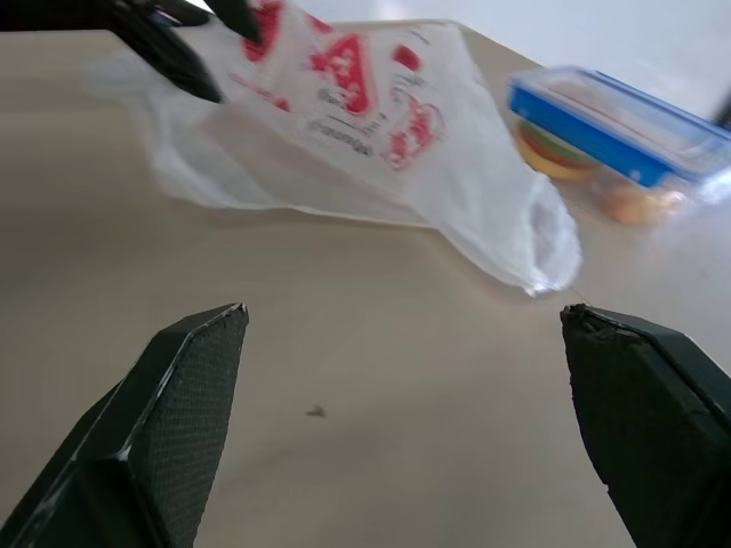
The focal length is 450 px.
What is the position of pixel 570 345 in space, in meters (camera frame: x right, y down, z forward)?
(0.045, 0.015, 0.095)

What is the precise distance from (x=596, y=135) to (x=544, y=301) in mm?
176

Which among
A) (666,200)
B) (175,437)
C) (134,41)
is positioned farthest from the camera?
(666,200)

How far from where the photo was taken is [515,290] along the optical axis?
296 mm

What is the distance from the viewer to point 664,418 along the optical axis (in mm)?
65

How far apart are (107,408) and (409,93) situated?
305 millimetres

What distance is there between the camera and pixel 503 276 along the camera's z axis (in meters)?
0.300

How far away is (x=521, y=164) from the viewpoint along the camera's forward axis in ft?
1.038

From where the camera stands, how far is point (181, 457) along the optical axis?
6.7cm

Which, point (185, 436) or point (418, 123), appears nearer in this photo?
point (185, 436)

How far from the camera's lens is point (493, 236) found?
0.305 m

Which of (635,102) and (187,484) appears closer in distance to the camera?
(187,484)

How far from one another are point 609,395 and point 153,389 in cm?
7.5

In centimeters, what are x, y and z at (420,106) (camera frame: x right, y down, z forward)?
(4.4, -11.9, 32.0)

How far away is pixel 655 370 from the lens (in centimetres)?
6.8

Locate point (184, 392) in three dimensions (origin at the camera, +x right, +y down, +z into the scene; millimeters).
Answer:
(-27, 18, 69)

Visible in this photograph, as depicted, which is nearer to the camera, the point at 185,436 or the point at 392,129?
the point at 185,436

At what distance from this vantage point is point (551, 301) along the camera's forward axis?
292mm

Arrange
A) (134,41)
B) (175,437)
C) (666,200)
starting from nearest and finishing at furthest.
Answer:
1. (175,437)
2. (134,41)
3. (666,200)

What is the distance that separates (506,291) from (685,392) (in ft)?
0.771

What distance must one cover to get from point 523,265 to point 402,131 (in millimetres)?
127

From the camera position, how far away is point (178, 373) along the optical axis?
2.64 inches

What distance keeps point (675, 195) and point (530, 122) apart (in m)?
0.135
